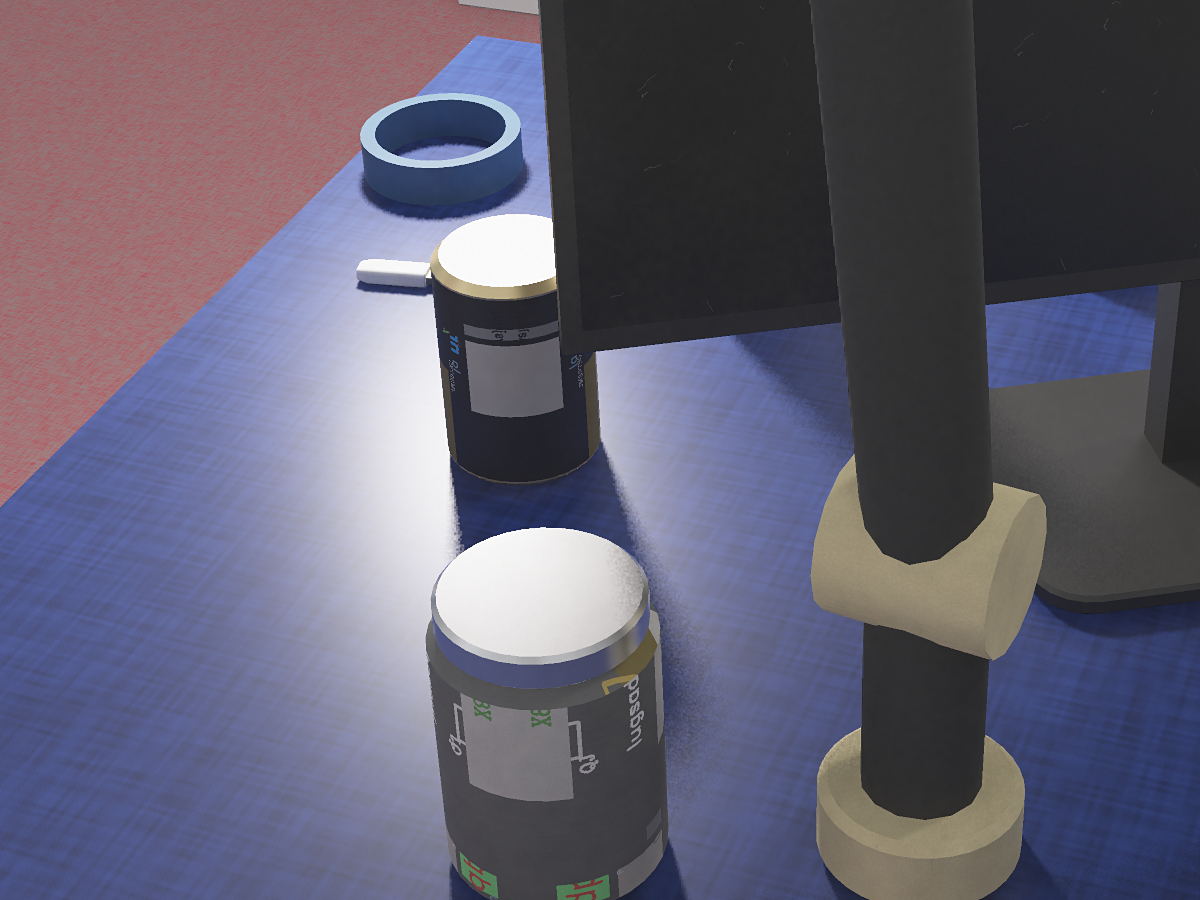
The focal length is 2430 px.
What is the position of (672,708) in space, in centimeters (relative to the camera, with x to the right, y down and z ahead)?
(3.0, 10.8, 101.7)

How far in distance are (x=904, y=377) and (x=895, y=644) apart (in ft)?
0.427

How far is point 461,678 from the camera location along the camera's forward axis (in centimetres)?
86.9

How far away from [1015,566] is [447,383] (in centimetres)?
37.1

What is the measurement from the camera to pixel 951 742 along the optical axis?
0.886 meters

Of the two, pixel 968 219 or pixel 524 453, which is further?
pixel 524 453

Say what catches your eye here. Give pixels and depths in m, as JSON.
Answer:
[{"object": "jar", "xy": [549, 716], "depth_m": 0.860}]

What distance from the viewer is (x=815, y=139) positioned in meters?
0.993

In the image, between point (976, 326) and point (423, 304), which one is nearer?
point (976, 326)

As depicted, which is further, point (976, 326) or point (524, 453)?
point (524, 453)

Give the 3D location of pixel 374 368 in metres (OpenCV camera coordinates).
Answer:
(-0.115, -0.042, 1.244)

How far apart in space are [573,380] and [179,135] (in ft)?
6.083

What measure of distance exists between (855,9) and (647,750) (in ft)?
1.067

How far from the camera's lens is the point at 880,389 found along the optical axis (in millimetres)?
781

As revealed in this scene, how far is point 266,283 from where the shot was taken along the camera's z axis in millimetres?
1319

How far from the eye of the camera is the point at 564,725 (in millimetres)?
863

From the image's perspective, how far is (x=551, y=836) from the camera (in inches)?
35.14

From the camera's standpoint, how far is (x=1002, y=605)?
2.766ft
